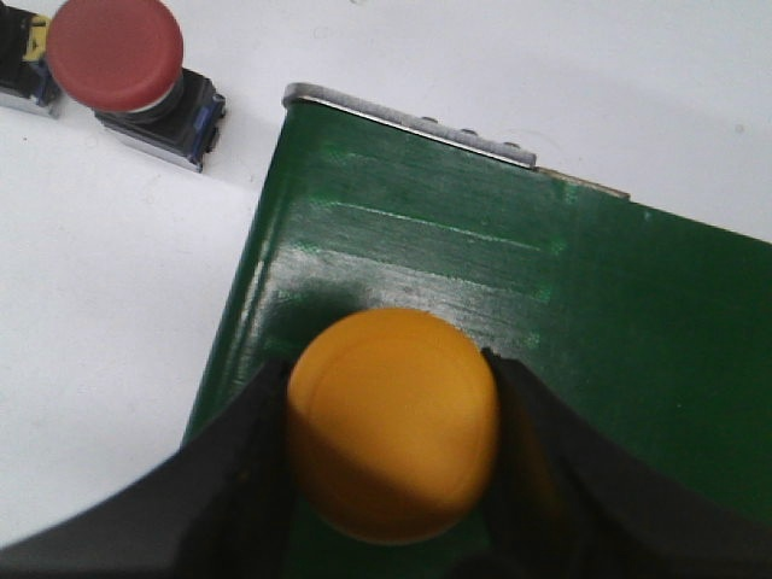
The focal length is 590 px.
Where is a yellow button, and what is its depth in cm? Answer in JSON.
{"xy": [392, 419], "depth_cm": 10.4}
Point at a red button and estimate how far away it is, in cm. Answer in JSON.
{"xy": [113, 57], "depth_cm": 17.1}
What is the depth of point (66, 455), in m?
0.23
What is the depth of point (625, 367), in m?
0.18
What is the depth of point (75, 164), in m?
0.24
